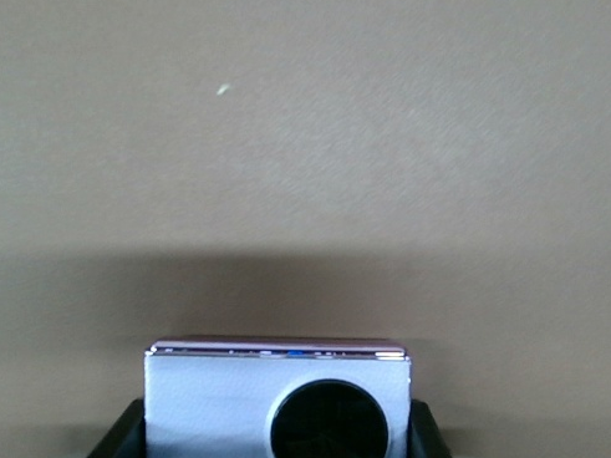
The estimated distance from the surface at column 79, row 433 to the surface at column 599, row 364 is 16.2 centimetres.
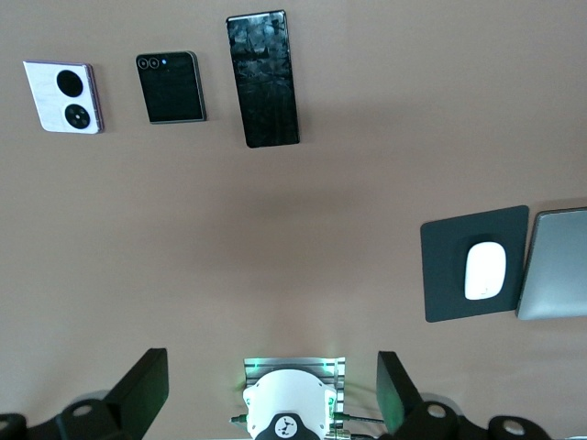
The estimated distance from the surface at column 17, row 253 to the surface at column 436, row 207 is 66.6 centimetres.
